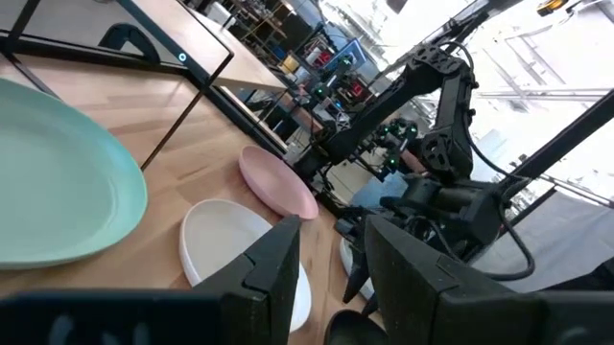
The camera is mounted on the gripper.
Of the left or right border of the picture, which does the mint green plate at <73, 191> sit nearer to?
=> Left.
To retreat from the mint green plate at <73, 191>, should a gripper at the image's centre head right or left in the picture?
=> Right.
